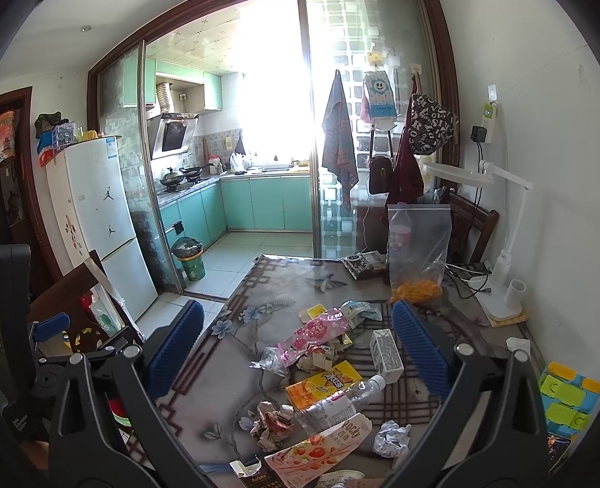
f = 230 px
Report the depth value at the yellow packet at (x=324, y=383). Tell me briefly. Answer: 0.359 m or so.
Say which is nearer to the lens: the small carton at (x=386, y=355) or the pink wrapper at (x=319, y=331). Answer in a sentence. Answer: The small carton sits closer.
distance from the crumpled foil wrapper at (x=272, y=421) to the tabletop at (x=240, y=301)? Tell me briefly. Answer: Roughly 0.401 m.
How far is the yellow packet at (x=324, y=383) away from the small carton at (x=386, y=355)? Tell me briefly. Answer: Somewhere around 0.128 m.
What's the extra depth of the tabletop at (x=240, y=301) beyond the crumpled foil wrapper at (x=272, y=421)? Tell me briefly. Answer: About 0.362 m.
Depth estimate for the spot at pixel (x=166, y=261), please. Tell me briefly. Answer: Around 1.754 m.
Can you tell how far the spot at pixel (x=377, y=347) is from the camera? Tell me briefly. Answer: About 0.411 m from the camera.
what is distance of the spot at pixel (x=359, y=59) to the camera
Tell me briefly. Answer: Looks like 0.865 m.
